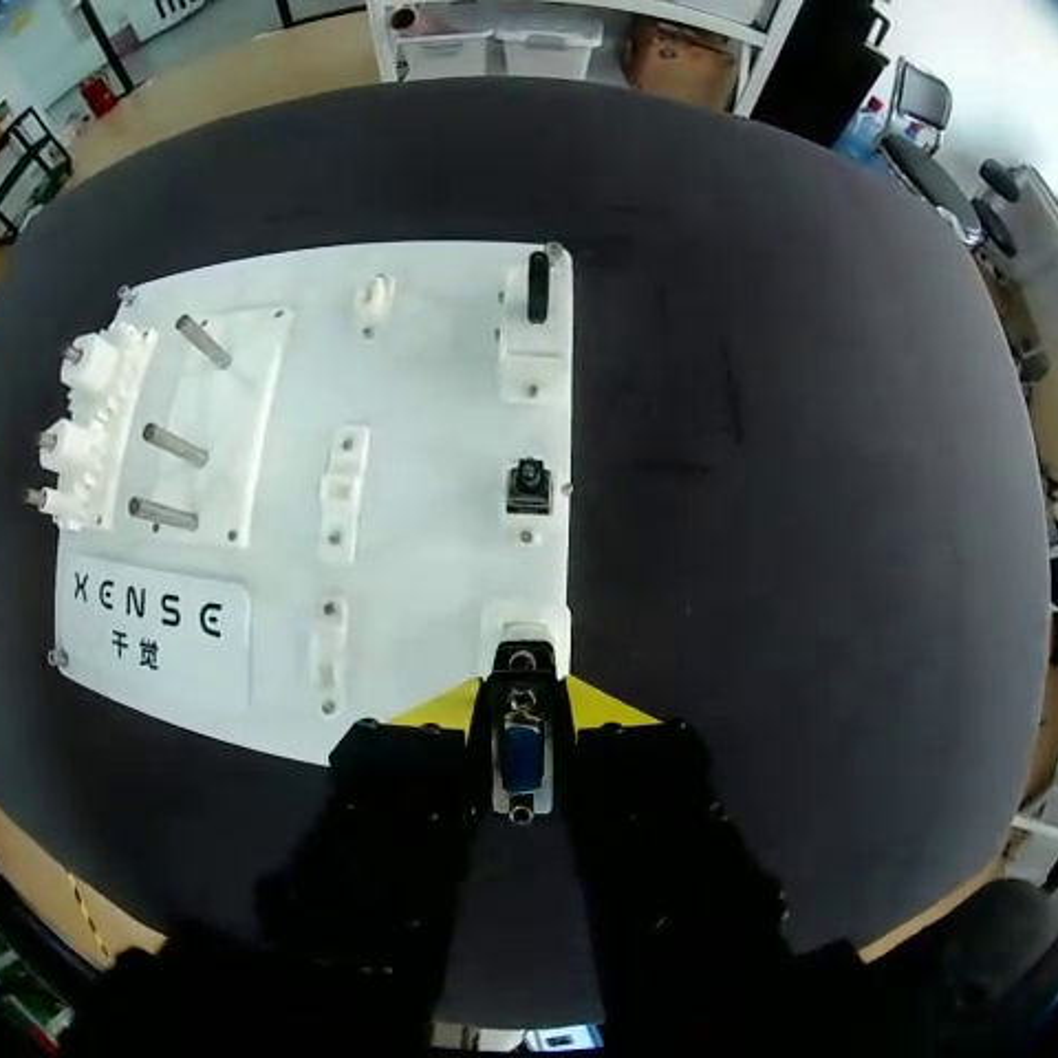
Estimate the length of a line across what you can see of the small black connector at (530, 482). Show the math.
Real span ≈ 2.0 cm
Edge pixels: (530, 457), (530, 512)
Apparent span = 512 - 457 = 55 px
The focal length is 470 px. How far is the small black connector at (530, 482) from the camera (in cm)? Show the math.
Depth = focal length · real span / apparent span = 470 · 2.0 / 55 = 17.1 cm
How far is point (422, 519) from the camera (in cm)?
18.5
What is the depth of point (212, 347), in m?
0.164
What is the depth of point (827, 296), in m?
0.234
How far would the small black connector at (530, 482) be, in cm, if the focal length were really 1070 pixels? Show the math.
Depth = focal length · real span / apparent span = 1070 · 2.0 / 55 = 38.9 cm
